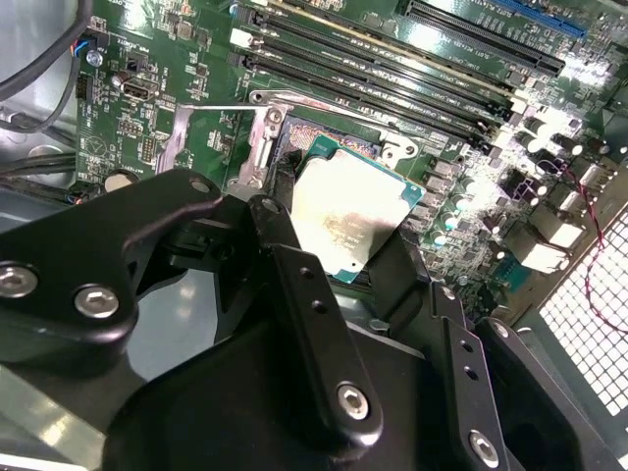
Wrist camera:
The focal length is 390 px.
1. The cpu at [348, 221] or the spot at pixel [574, 307], farther from camera?
the spot at pixel [574, 307]
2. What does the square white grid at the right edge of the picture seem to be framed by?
Grey metal
3. Given the spot at pixel [549, 427] and the spot at pixel [71, 176], return the one closer to the camera.
the spot at pixel [549, 427]
4. How far is the spot at pixel [469, 167] from me, looking through this camera? Use cm. Don't use digits.
twenty-four centimetres
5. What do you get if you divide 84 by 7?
Dividing 84 by 7 gives 12.
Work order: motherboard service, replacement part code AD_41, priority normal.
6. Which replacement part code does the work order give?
The replacement part code is AD_41.
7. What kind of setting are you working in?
Inside an open computer case
8. please estimate depth for the spot at pixel [81, 197]
Use cm. Don't use digits.
twenty-three centimetres
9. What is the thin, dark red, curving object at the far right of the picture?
Wire
